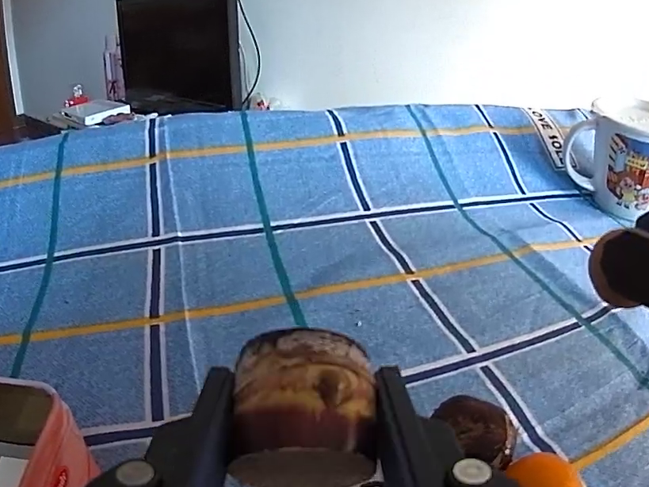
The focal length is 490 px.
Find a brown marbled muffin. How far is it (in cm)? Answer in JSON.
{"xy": [302, 408], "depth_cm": 9.4}
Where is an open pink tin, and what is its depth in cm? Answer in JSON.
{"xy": [17, 407], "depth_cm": 15.8}
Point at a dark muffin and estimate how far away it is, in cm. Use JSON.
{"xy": [476, 428], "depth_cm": 16.4}
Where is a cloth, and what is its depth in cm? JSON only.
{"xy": [318, 208], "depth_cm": 35.7}
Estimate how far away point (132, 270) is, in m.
0.298
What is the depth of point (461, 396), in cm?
18.2
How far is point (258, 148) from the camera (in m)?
0.378
